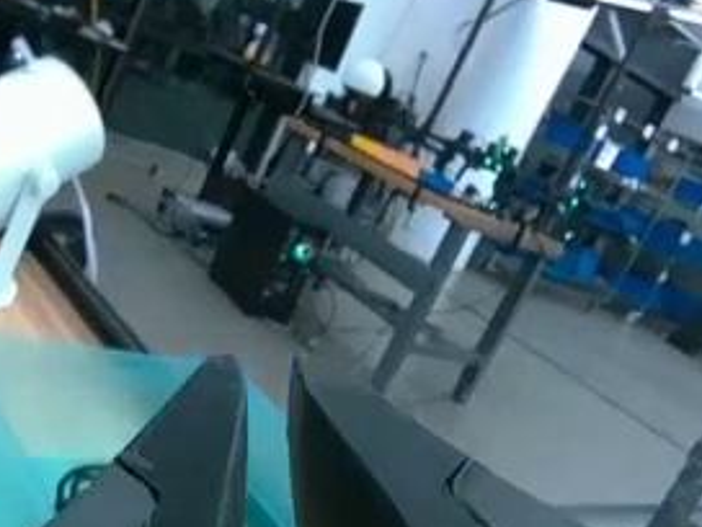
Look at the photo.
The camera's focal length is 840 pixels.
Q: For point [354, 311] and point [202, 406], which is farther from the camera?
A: Point [354, 311].
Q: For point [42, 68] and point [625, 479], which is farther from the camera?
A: Point [625, 479].
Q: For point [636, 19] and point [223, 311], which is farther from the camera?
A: Point [636, 19].
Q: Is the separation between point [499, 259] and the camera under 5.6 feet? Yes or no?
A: No.
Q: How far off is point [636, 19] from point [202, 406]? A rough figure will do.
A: 19 feet.
